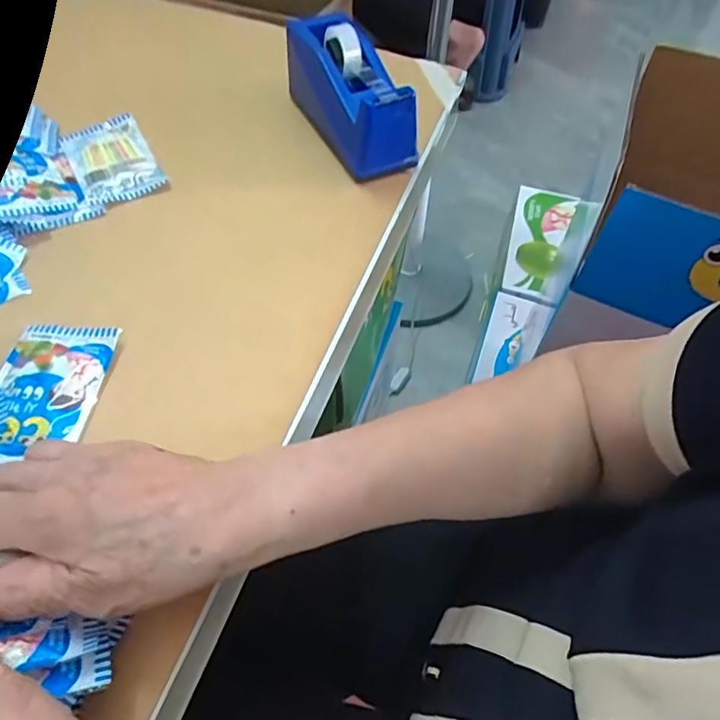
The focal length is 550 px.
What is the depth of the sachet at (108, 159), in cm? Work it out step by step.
Edge pixels: (94, 124), (132, 200)
True size ≈ 7.2 cm
Size in the image = √((132 - 94)² + (200 - 124)²) = 85 px
Distance from the camera = focal length × true size / size in the image = 550 × 7.2 / 85 = 46.6 cm
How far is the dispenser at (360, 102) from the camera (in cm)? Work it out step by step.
Edge pixels: (294, 20), (409, 168)
True size ≈ 16.1 cm
Size in the image = √((409 - 294)² + (168 - 20)²) = 187 px
Distance from the camera = focal length × true size / size in the image = 550 × 16.1 / 187 = 47.4 cm
